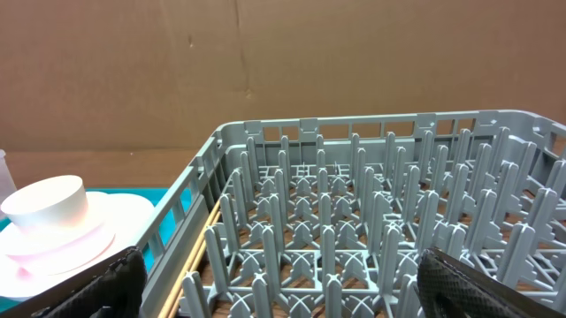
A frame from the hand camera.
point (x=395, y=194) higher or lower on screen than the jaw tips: higher
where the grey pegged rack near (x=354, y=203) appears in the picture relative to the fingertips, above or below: above
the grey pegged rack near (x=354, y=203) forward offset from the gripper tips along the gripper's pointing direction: 26.9 cm
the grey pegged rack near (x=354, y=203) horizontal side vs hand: right
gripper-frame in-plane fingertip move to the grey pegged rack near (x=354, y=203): right: 10.1 cm and down: 15.5 cm
